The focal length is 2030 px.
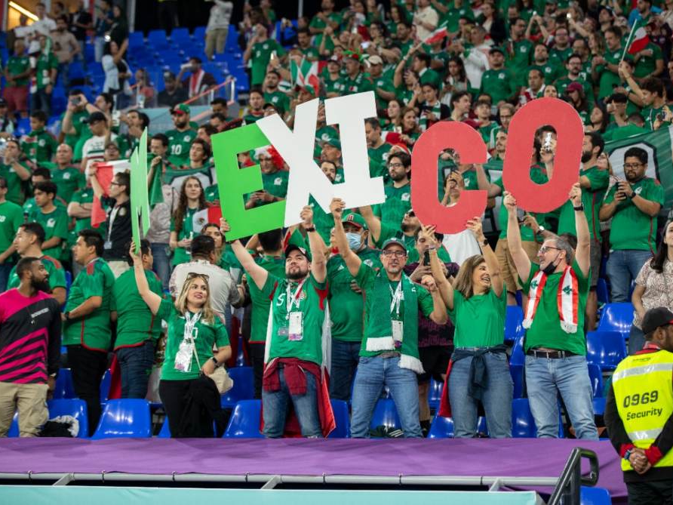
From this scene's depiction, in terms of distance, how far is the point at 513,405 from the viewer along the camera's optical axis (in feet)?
47.0

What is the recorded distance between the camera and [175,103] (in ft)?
115

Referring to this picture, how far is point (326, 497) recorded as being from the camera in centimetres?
1074

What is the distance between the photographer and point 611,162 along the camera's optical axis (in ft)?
65.8

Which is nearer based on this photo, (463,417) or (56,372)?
(463,417)

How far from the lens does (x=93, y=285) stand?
17109 mm

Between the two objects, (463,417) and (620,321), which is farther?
(620,321)

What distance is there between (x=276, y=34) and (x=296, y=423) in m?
25.2

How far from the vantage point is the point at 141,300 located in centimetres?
1690

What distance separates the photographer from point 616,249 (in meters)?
17.8

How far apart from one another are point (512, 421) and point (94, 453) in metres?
3.02

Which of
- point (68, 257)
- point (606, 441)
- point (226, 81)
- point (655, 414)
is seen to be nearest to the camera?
point (655, 414)

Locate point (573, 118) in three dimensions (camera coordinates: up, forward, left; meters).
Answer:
(0.91, 13.81, -1.61)

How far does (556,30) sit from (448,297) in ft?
42.0

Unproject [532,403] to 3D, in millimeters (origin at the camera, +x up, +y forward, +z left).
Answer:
(-988, 13296, -1281)

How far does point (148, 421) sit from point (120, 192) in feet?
17.3

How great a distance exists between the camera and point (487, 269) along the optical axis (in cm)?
1420

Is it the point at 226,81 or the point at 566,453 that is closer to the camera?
the point at 566,453

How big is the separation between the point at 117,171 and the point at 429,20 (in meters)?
10.3

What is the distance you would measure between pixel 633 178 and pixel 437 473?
749 cm

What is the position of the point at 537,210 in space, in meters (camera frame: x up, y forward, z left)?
(0.28, 13.87, -1.37)

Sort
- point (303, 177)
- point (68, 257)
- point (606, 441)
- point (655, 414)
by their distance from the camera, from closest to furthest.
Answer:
point (655, 414) → point (606, 441) → point (303, 177) → point (68, 257)

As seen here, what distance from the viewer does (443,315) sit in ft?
48.2
